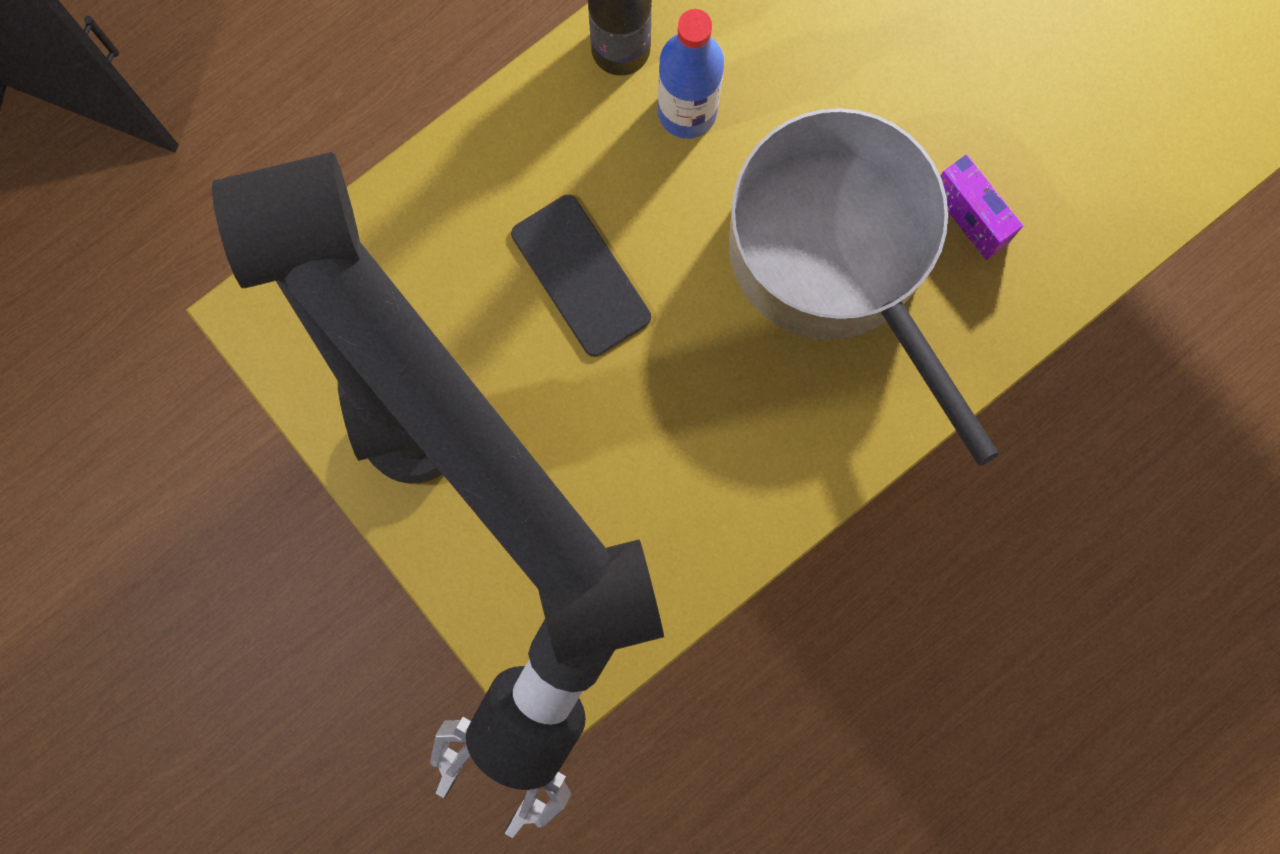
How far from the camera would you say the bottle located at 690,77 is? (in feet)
Looks like 5.4 feet.

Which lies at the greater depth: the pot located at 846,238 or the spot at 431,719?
The spot at 431,719 is farther.

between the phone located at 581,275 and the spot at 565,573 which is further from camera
Looks like the phone located at 581,275.

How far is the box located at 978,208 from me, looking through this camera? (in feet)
The camera is 5.6 feet from the box located at 978,208.

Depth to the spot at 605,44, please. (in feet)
The camera is 5.7 feet from the spot at 605,44.

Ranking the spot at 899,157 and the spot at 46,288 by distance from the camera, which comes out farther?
I think the spot at 46,288.

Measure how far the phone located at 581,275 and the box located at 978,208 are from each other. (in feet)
Somewhere around 1.3 feet.

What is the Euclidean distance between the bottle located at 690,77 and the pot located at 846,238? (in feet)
They're about 0.8 feet apart.

